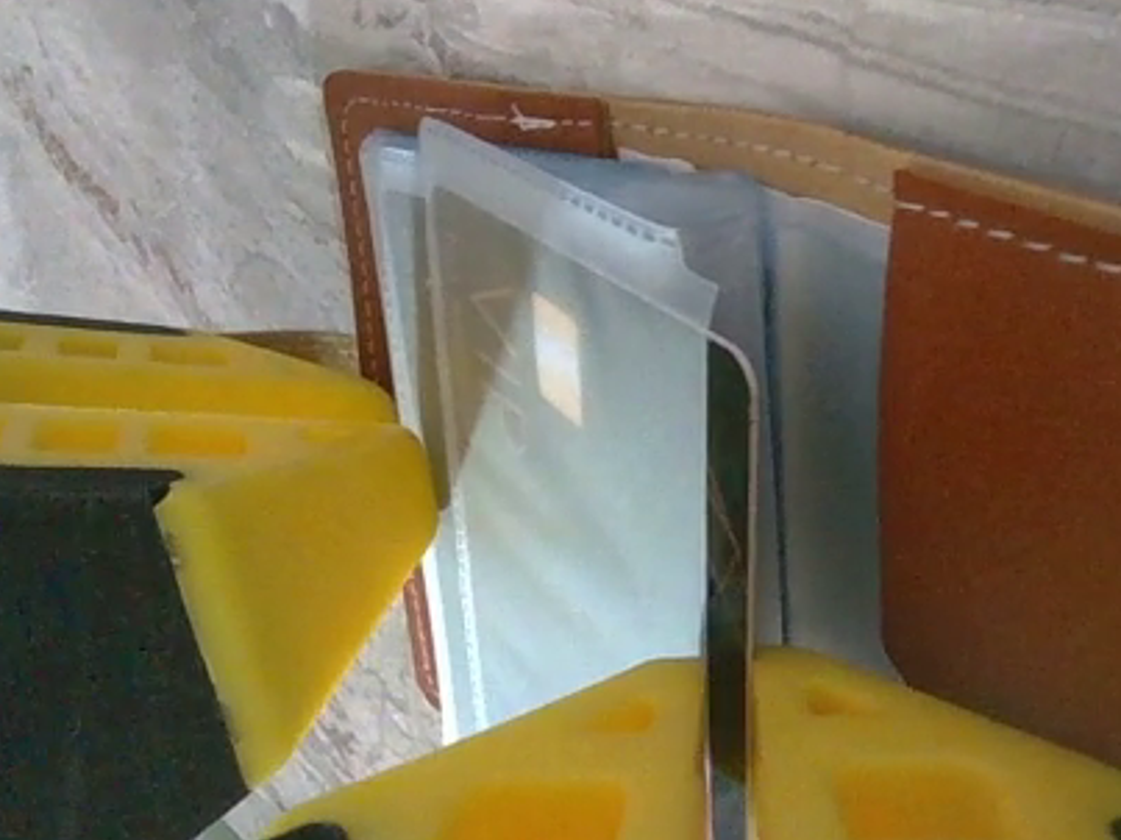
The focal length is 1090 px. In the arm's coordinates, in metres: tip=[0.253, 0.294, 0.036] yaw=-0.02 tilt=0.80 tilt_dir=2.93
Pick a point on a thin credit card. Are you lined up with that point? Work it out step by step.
Thin credit card: pixel (727, 515)
Spot straight below the gripper: (861, 616)
Offset right in the image ≈ -0.001 m
Offset up in the image ≈ 0.017 m
Image right, in the arm's axes = (cos(yaw), sin(yaw)) = (cos(-0.02), sin(-0.02)) = (1.000, -0.020)
Image up, in the arm's axes = (-sin(yaw), cos(yaw)) = (0.020, 1.000)
Move = offset right · image right + offset up · image up = -0.001 · (1.000, -0.020) + 0.017 · (0.020, 1.000) = (-0.001, 0.017) m
Goal = tip + move = (0.253, 0.294) + (-0.001, 0.017) = (0.252, 0.311) m
Length of the move = √((-0.001)² + 0.017²) = 0.017 m
Lined up (within 0.02 m)? 0.017 < 0.02, so yes
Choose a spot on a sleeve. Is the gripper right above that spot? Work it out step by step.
Sleeve: pixel (566, 460)
Spot straight below the gripper: (861, 616)
Offset right in the image ≈ -0.035 m
Offset up in the image ≈ 0.008 m
Image right, in the arm's axes = (cos(yaw), sin(yaw)) = (cos(-0.02), sin(-0.02)) = (1.000, -0.020)
Image up, in the arm's axes = (-sin(yaw), cos(yaw)) = (0.020, 1.000)
Move = offset right · image right + offset up · image up = -0.035 · (1.000, -0.020) + 0.008 · (0.020, 1.000) = (-0.035, 0.009) m
Goal = tip + move = (0.253, 0.294) + (-0.035, 0.009) = (0.218, 0.303) m
Length of the move = √((-0.035)² + 0.009²) = 0.036 m
Lined up (within 0.02 m)? 0.036 ≥ 0.02, so no
